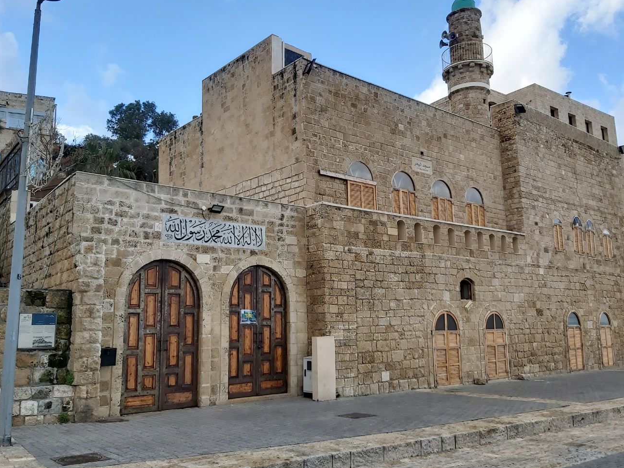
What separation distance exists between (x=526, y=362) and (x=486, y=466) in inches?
420

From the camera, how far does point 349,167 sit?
539 inches

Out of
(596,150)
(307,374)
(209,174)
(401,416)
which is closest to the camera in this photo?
(401,416)

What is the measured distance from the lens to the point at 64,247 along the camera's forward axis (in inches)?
373

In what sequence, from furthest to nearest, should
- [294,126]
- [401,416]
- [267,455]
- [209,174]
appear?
[209,174] → [294,126] → [401,416] → [267,455]

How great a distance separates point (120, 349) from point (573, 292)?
14730 mm

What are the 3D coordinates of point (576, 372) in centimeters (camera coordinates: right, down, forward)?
(854, 445, 1718)

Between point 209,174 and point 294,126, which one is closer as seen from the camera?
point 294,126

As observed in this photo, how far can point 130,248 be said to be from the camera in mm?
9498

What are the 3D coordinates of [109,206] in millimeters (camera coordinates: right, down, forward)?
(-3455, -473, 9379)

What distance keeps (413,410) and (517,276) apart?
8116 mm

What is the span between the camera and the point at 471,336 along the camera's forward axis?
1427cm

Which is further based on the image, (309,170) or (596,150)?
(596,150)

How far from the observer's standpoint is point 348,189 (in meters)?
13.5

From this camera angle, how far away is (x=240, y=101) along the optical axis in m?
15.4

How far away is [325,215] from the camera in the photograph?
11628mm

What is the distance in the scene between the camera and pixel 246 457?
574 centimetres

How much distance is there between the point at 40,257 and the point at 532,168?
14.6 metres

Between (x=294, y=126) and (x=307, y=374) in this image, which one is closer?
(x=307, y=374)

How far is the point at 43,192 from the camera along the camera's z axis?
14.9 m

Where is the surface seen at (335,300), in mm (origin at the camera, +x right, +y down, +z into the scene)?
(510, 1400, 11459)

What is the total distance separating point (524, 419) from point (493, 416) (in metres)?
0.48

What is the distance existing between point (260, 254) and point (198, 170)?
6.98m
